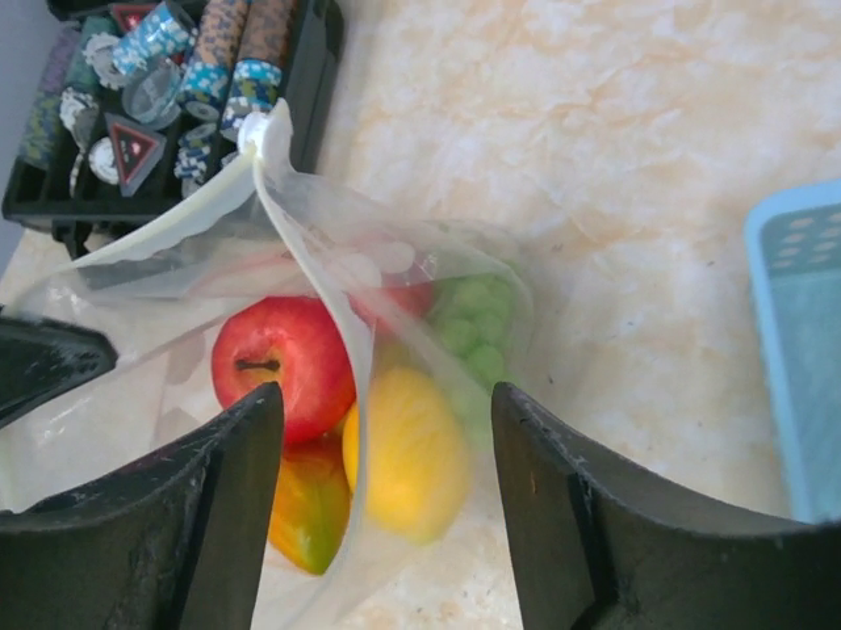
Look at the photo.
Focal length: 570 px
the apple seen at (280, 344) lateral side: left
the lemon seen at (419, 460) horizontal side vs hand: right
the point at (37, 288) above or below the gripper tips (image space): above
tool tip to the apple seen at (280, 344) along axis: 8.5 centimeters
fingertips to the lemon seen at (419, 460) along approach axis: 3.8 centimeters
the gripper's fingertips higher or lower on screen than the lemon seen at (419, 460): higher
